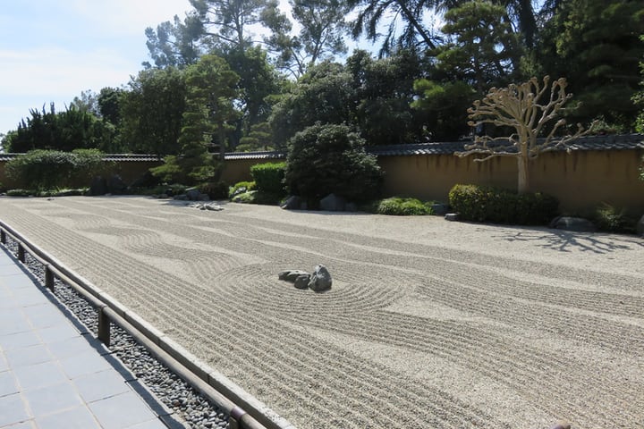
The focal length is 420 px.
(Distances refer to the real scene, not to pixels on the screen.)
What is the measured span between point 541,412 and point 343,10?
25.9 metres

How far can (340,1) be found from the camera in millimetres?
24938

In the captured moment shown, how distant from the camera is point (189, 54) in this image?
34.2 meters

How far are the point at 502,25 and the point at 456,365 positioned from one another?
44.6 feet

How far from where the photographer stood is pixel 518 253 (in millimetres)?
6871

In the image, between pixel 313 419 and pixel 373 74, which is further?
pixel 373 74

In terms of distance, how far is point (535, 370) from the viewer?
3.06 m

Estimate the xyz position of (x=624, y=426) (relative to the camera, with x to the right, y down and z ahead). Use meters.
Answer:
(1.72, 1.21, 2.41)

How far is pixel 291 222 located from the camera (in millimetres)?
10984

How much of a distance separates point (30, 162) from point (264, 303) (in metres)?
20.5

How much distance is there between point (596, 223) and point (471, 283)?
553 centimetres

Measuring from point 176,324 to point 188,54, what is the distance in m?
34.6

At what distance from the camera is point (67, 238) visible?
856 cm

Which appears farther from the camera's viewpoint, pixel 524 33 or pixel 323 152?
pixel 524 33

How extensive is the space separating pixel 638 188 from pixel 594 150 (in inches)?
49.0

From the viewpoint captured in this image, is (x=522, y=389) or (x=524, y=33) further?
(x=524, y=33)

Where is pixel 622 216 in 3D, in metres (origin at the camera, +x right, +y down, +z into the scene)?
(6.18, 0.05, 8.74)

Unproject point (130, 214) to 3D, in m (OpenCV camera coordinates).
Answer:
(-5.77, 0.01, 12.76)

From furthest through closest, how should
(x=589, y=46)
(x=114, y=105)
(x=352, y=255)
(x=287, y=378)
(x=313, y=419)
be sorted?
(x=114, y=105) → (x=589, y=46) → (x=352, y=255) → (x=287, y=378) → (x=313, y=419)

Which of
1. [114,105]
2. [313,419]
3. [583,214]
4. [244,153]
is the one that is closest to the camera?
[313,419]

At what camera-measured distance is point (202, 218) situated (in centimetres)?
1184

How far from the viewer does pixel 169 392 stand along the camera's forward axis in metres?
2.91

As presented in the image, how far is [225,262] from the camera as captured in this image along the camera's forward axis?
659 centimetres
